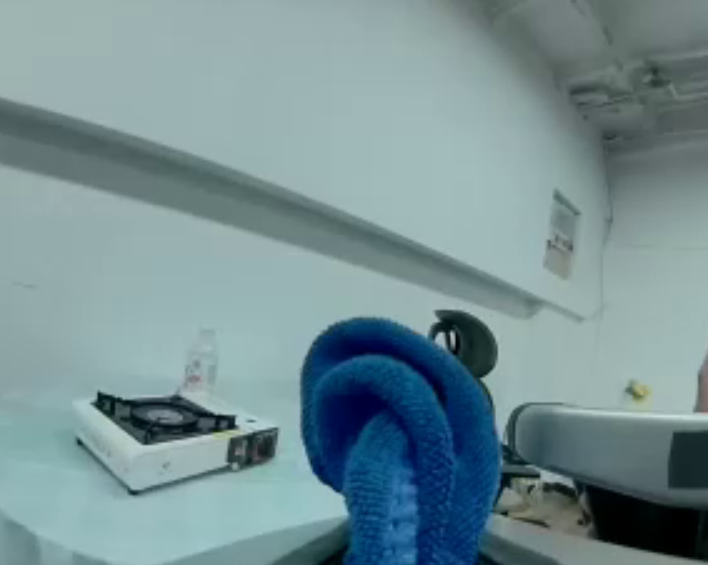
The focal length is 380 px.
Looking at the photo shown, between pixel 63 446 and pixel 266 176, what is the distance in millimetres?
974

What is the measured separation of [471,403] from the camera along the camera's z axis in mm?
83

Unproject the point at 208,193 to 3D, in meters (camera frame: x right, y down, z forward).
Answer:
(-0.509, -0.317, 1.305)

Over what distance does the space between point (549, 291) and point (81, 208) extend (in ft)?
8.09

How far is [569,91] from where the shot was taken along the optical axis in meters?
2.43

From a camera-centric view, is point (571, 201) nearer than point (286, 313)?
No

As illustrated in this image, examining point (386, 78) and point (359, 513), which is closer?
point (359, 513)

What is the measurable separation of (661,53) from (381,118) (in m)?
1.96

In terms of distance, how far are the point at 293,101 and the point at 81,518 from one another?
132.7 cm

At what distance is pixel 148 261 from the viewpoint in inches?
47.50

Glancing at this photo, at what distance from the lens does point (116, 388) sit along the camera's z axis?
3.267 feet

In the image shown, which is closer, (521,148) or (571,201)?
(521,148)

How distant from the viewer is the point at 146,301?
3.951ft

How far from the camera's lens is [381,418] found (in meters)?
0.09

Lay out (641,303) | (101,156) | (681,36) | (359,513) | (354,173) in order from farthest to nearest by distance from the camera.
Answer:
(641,303) > (681,36) > (354,173) > (101,156) > (359,513)

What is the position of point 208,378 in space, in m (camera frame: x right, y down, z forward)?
(-0.379, 0.242, 0.934)

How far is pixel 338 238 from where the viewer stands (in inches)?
63.23

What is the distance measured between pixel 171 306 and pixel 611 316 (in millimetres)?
2916

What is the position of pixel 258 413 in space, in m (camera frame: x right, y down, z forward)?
(-0.291, 0.388, 1.079)

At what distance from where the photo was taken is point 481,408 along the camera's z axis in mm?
83

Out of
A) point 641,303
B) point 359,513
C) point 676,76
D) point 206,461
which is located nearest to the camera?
point 359,513

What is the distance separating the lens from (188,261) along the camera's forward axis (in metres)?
1.28

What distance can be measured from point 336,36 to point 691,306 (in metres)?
2.70
